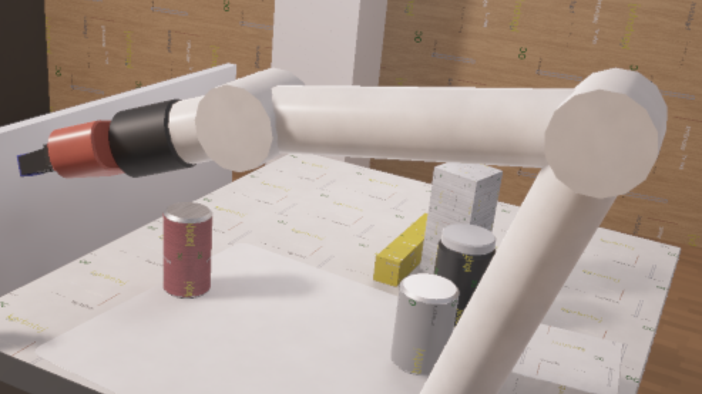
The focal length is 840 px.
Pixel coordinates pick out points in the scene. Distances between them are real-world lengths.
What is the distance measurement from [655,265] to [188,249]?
2.617ft

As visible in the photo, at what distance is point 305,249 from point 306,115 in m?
0.699

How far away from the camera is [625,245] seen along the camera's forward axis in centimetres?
149.8

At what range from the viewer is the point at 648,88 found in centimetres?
58.1

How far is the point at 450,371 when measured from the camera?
0.668 metres

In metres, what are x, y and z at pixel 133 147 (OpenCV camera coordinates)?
(-0.190, -0.043, 0.741)

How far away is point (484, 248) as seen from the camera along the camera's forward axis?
3.687ft

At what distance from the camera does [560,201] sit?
586 millimetres

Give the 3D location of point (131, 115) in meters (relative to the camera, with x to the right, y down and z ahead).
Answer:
(-0.193, -0.071, 0.748)

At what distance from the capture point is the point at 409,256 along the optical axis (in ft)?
4.212

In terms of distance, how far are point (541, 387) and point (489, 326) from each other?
1.065ft

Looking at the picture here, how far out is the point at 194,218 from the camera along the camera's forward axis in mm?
1129

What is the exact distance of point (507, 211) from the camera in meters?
1.598

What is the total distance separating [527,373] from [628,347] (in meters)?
0.298

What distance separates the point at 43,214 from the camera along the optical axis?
55.39 inches

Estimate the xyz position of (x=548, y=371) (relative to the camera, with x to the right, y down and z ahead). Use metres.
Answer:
(0.223, 0.197, 0.937)
